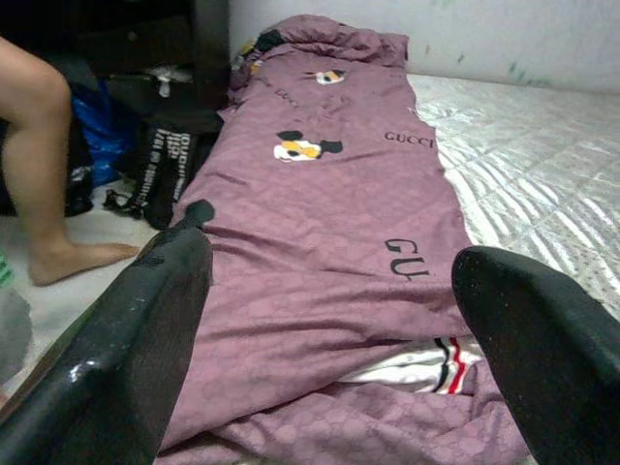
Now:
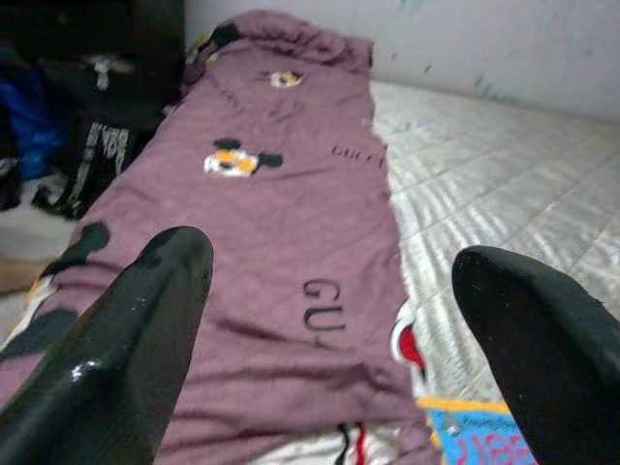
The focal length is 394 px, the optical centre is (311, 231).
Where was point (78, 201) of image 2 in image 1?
[146, 200]
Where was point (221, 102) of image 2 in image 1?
[277, 100]
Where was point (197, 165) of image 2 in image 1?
[269, 153]
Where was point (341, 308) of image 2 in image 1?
[422, 258]
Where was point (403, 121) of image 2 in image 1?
[443, 108]
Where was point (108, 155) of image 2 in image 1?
[173, 157]
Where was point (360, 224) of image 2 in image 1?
[424, 194]
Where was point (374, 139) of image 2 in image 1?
[422, 124]
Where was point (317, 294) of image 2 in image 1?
[398, 248]
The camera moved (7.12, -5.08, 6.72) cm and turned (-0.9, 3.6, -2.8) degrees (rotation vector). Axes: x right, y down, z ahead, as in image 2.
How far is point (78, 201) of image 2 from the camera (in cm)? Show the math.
In image 1: (146, 200)
Lens distortion: small
Without the rotation = (146, 200) rotated by (0.9, -3.6, 2.8) degrees = (118, 184)
Parallax in x = 118 - 78 = 40 px
Pixels from centre = 118 - 311 = -193 px
Depth = (focal length * move right - pixels from centre * move ahead) / parallax = (394 * 7.12 - (-193) * 6.72) / 40 = (2805.28 - (-1296.96)) / 40 = 4102.24 / 40 = 102.6 cm
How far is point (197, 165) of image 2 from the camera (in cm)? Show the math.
In image 1: (269, 153)
Lens distortion: small
Without the rotation = (269, 153) rotated by (0.9, -3.6, 2.8) degrees = (248, 143)
Parallax in x = 248 - 197 = 51 px
Pixels from centre = 248 - 311 = -63 px
Depth = (focal length * move right - pixels from centre * move ahead) / parallax = (394 * 7.12 - (-63) * 6.72) / 51 = (2805.28 - (-423.36)) / 51 = 3228.64 / 51 = 63.3 cm
